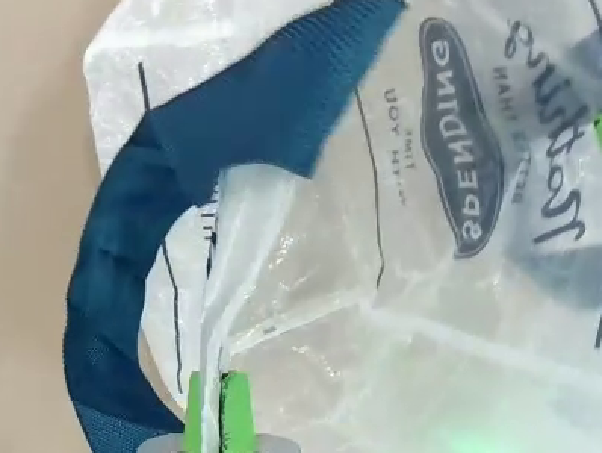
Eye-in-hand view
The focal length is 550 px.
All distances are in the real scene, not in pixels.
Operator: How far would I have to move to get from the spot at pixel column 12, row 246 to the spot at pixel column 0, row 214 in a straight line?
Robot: 2.2 centimeters.
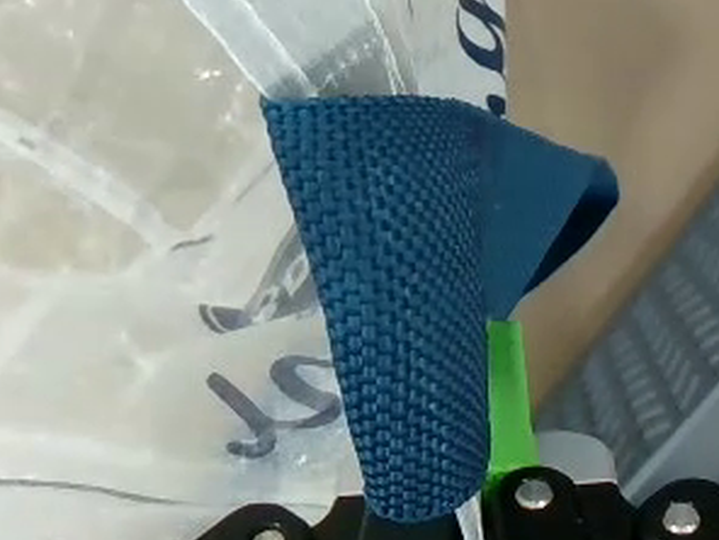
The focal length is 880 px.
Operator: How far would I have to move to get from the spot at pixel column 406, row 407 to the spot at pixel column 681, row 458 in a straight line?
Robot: 35.2 centimeters.
